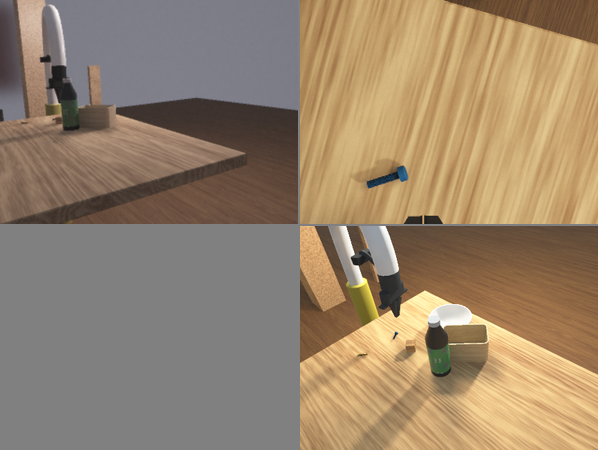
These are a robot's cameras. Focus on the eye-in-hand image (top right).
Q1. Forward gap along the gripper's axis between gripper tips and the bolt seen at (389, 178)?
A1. 61 millimeters

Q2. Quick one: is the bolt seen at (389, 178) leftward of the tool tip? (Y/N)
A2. Y

